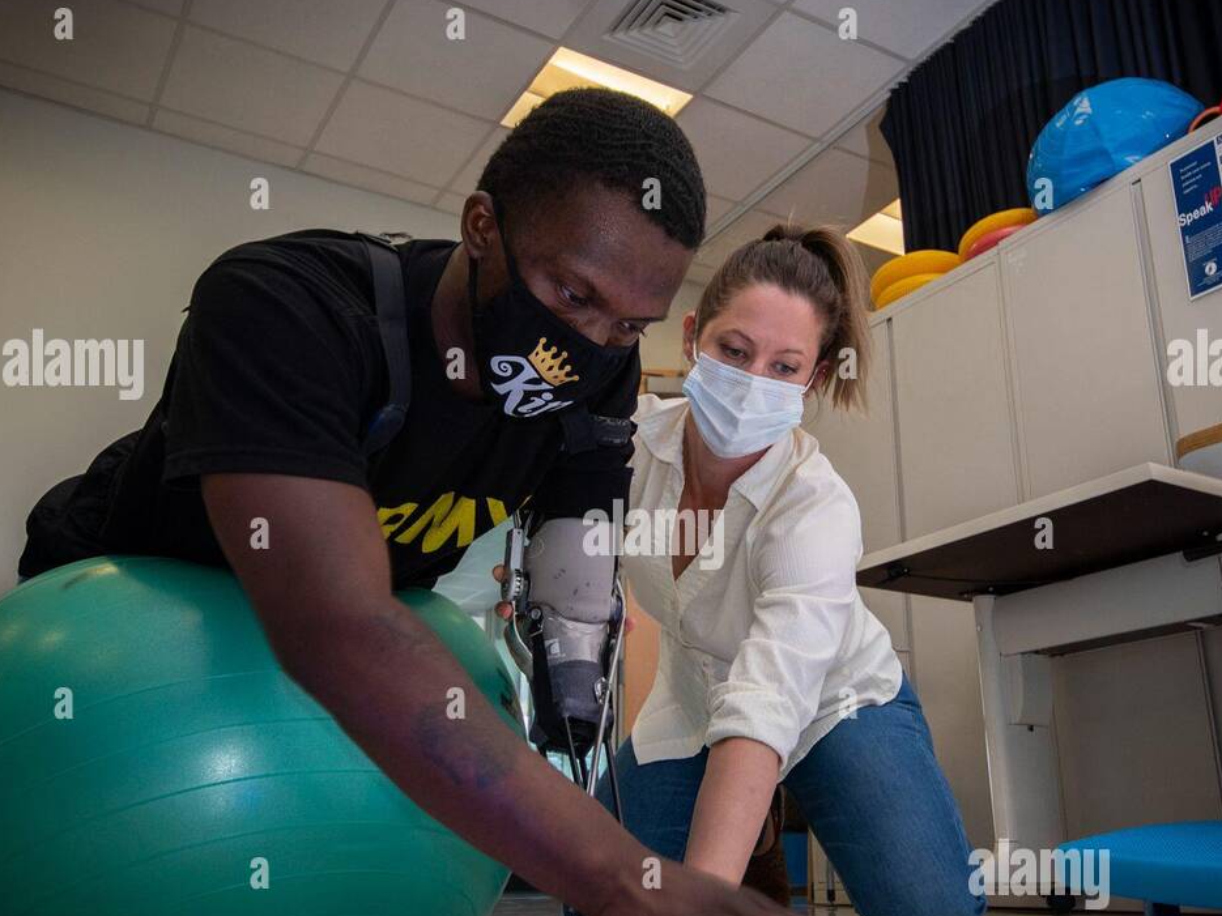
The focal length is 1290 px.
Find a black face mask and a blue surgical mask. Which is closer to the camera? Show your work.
Black face mask: pixel (535, 349), depth ≈ 106.7 cm
Blue surgical mask: pixel (739, 407), depth ≈ 150.7 cm
Comparison: 106.7 < 150.7
Closer: black face mask
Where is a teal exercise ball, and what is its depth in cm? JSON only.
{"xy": [161, 804], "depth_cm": 119.0}
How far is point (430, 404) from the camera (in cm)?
115.6
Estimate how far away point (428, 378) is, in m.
1.132
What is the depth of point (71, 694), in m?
1.203
